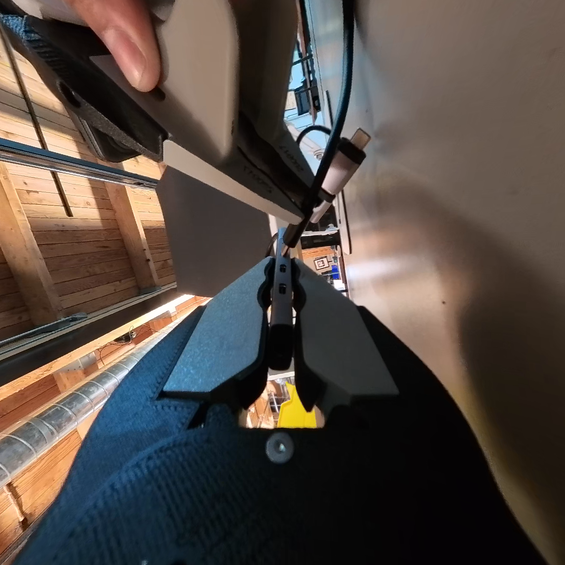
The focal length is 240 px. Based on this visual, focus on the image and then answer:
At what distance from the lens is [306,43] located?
214.8 cm

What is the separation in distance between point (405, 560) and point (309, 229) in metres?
0.939

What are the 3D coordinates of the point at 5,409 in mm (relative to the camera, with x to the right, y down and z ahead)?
(-2182, 999, 1865)

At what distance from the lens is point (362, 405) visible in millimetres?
62

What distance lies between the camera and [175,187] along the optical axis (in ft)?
1.639

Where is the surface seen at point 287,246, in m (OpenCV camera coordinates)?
(0.003, -0.018, 0.122)

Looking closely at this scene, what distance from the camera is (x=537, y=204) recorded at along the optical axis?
0.031 metres

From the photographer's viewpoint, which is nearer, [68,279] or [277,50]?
[277,50]

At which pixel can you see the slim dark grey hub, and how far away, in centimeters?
[279,308], 8.7 centimeters

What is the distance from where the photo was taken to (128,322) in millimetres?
2251

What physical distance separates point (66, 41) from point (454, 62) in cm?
12.4

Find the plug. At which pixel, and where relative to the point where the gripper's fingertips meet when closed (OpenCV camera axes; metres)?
(292, 237), offset (0.005, -0.007, -0.036)

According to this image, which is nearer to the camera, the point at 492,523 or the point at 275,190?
the point at 492,523

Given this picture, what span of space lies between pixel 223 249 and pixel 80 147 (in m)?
3.653

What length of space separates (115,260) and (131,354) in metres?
1.471

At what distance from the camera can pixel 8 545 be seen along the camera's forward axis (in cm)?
175.5

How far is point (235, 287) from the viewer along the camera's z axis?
0.346 feet

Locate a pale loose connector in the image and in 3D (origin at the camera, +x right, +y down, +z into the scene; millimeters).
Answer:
[339, 165], at (29, -60, 122)

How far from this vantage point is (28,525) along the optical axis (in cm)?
187.1

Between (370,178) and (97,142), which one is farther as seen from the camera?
(97,142)
